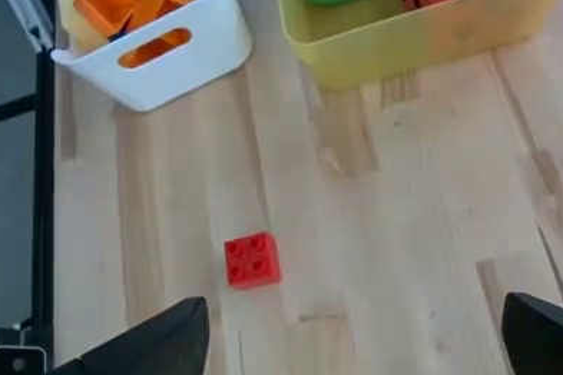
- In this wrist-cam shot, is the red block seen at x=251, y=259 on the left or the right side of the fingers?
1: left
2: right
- 1
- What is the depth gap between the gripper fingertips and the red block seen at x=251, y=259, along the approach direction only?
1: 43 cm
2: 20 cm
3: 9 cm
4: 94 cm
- 2
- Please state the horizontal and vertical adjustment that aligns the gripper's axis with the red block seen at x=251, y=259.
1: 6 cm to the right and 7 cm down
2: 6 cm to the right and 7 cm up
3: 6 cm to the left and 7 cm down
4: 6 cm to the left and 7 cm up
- 3
